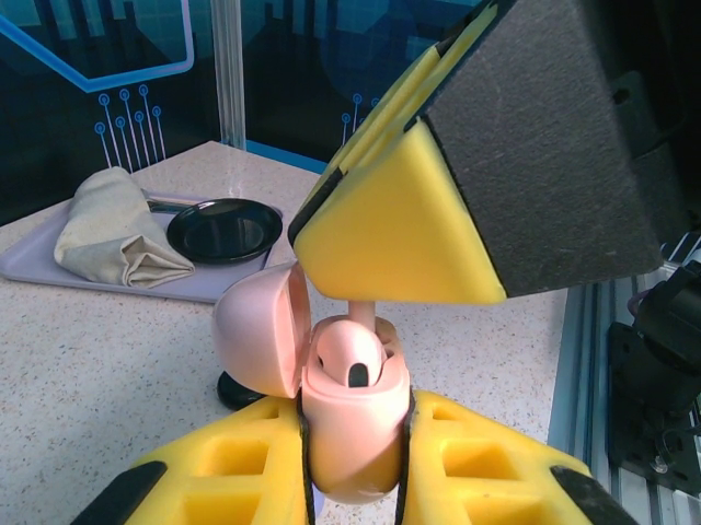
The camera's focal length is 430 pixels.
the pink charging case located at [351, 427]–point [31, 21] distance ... 68.6 centimeters
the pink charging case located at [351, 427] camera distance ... 7.3 centimeters
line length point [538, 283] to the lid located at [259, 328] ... 4.9 centimeters
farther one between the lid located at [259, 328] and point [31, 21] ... Point [31, 21]
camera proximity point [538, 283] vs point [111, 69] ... Point [538, 283]
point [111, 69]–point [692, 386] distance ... 82.1 centimeters
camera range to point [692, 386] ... 38.4 centimeters
